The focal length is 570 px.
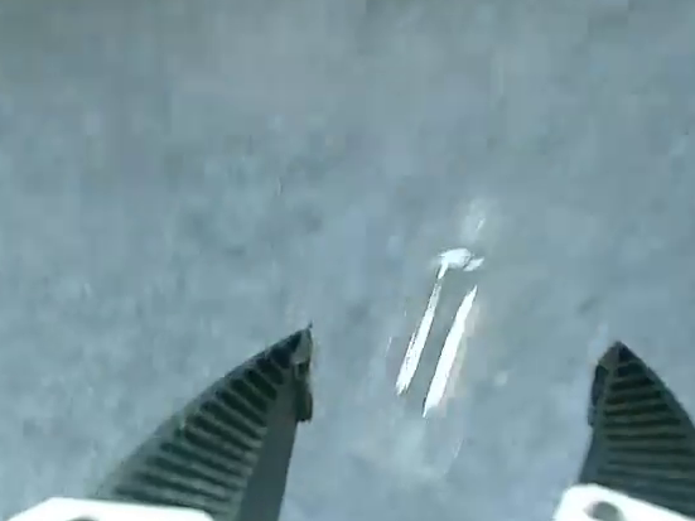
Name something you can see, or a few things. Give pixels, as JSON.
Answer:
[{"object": "uncapped clear bottle", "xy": [437, 338]}]

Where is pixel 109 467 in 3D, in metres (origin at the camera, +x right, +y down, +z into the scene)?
(-0.121, 0.105, 0.292)

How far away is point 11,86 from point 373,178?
227mm

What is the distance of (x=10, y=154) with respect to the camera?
326mm

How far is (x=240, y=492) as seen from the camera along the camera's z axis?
84mm

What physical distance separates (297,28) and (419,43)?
62 mm

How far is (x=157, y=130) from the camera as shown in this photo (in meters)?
0.298

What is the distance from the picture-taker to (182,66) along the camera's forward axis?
0.974 feet

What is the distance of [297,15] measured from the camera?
11.02 inches

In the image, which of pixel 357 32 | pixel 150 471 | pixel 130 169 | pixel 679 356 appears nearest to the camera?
pixel 150 471

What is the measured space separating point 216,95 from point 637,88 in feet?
0.634

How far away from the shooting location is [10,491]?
0.310 metres

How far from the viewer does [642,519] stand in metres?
0.072

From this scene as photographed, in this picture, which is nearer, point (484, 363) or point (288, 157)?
point (484, 363)

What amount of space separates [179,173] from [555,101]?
182mm

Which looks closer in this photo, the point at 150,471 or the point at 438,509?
the point at 150,471

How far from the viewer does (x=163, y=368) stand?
0.938 feet

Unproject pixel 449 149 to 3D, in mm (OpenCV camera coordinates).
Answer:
(45, -49, 251)
